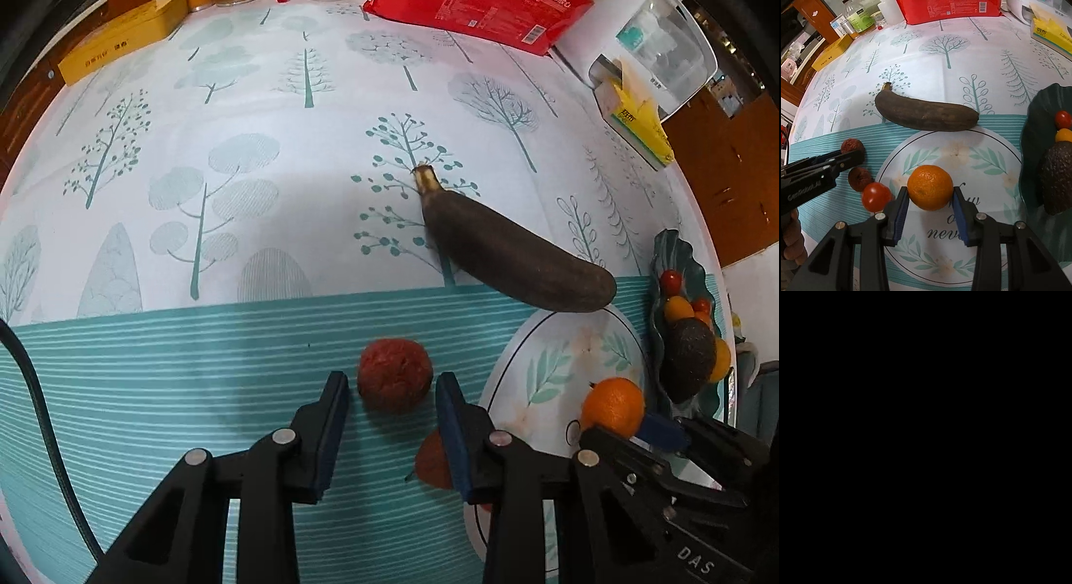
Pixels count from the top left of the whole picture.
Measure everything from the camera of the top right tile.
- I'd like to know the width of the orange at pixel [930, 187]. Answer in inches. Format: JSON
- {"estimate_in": 1.5}
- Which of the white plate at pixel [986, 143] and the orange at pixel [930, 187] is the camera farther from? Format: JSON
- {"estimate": "white plate"}
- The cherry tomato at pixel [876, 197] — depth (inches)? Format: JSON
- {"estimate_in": 5.2}
